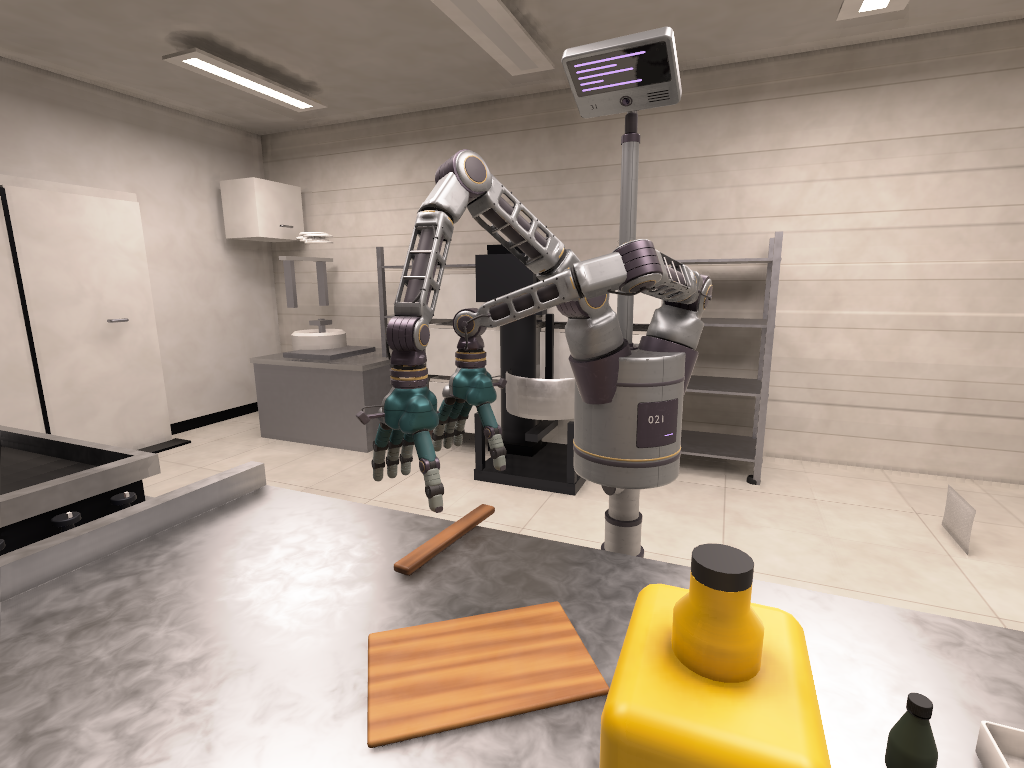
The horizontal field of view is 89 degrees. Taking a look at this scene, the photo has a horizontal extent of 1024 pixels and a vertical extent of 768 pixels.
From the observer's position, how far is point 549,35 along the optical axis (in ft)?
12.208

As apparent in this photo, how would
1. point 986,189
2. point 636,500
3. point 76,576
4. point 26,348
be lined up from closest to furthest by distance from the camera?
point 76,576
point 636,500
point 986,189
point 26,348

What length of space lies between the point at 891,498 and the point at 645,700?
13.879ft

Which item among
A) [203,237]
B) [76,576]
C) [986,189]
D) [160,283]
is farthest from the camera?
[203,237]

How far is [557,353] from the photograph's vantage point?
4.295 m

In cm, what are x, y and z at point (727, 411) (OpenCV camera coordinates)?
(196.9, 25.1, 472.4)

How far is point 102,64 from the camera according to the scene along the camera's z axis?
163.82 inches

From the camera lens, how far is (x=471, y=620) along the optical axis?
41.56 inches

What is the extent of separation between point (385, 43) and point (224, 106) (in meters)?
2.374

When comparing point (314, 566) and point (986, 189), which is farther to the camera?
point (986, 189)

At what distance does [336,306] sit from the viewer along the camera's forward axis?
6.227 metres

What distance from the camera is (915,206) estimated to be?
393.1 cm

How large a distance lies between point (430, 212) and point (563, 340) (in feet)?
10.267

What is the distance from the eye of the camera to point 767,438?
15.208 ft

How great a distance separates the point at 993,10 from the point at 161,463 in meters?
7.148

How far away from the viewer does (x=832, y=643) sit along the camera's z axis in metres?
1.001

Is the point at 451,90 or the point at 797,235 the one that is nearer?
the point at 797,235

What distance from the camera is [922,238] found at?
12.958 ft

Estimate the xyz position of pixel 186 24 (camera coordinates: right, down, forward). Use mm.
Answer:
(-2219, -2451, 3526)

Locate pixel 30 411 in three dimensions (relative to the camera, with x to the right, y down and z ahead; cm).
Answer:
(-383.0, 21.9, 411.3)

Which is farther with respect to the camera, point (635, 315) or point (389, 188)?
point (389, 188)

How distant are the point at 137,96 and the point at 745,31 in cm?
533.6

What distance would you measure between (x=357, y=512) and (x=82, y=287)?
439.8 cm
